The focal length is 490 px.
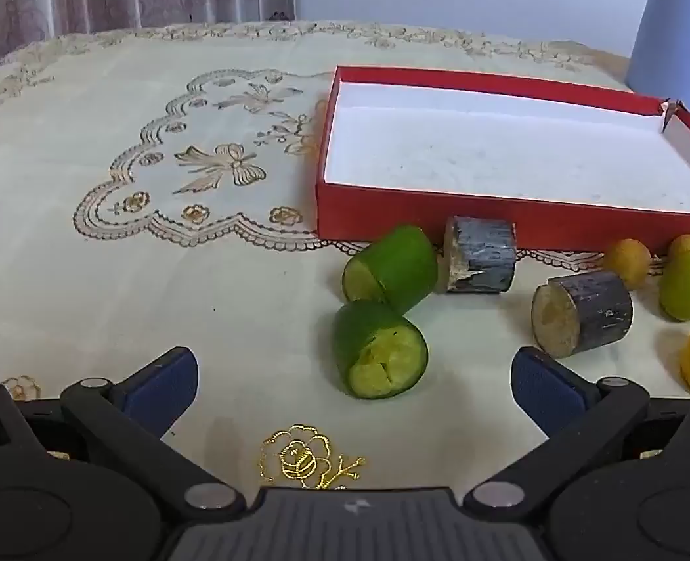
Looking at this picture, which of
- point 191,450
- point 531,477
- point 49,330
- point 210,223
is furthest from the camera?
point 210,223

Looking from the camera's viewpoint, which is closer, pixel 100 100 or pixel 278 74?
pixel 100 100

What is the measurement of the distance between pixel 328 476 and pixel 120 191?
224mm

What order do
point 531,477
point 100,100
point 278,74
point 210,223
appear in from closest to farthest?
point 531,477 < point 210,223 < point 100,100 < point 278,74

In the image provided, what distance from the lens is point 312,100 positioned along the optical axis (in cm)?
39.8

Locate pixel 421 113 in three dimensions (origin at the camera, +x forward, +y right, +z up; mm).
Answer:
(373, 61, 133)

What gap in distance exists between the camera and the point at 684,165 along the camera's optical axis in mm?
338

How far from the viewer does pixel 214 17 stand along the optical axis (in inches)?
43.73

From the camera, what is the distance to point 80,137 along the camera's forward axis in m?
0.345

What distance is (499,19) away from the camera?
1.101 metres

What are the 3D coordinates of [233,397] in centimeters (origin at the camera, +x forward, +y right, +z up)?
(17.9, -4.2, -4.4)

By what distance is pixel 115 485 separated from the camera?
6.3 cm

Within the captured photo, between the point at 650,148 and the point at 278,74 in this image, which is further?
the point at 278,74

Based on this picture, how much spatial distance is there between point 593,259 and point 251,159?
22.3 cm

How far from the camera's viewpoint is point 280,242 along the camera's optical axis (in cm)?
25.1

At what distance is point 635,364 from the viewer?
7.61 inches

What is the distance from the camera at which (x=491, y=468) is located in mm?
159

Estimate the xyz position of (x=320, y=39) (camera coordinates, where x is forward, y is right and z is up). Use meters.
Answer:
(0.536, -0.031, 0.286)

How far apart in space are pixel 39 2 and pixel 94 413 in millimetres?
939

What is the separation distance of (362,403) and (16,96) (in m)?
0.504

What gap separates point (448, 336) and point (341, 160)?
0.156m

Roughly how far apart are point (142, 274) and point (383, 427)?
139 millimetres

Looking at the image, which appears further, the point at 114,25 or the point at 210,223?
the point at 114,25
